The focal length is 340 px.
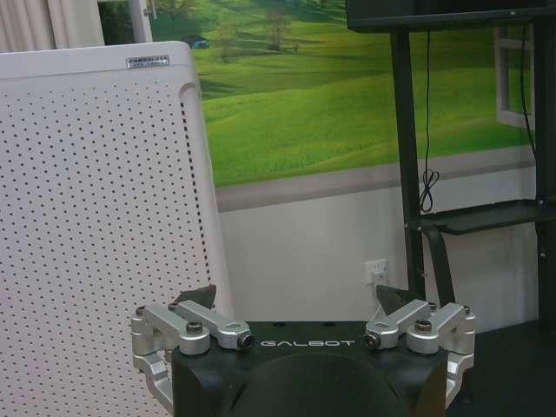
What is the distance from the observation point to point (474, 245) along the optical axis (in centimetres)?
127.9

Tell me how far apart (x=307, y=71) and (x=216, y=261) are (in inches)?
29.78

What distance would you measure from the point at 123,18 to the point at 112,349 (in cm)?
93.7

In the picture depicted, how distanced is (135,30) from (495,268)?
1.509 m

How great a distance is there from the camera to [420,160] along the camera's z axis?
3.949 feet

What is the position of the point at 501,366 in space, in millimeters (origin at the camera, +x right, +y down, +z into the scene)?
(720, 494, 1098)

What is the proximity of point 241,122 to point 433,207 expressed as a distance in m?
0.748

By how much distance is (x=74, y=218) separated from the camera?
577 mm

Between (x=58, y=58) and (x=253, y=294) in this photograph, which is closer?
(x=58, y=58)

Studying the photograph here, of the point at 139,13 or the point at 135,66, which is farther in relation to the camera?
the point at 139,13

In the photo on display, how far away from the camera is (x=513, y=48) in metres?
1.196

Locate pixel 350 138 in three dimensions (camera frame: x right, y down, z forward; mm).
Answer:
(241, -255, 1159)

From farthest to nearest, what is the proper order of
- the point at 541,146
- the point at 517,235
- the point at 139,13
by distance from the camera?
1. the point at 517,235
2. the point at 541,146
3. the point at 139,13

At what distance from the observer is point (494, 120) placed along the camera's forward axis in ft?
4.009

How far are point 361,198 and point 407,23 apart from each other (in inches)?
21.36

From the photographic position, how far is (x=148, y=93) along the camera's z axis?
0.571 m

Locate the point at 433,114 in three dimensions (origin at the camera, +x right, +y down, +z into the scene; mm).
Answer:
(540, -348, 1188)

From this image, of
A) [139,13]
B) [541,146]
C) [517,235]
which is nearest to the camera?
[139,13]

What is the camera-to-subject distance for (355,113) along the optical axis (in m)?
1.150

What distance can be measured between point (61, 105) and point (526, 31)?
1455 mm

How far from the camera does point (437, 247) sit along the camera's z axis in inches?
38.39

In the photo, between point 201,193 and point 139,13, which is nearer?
point 201,193

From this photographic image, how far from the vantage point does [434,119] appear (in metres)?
1.191
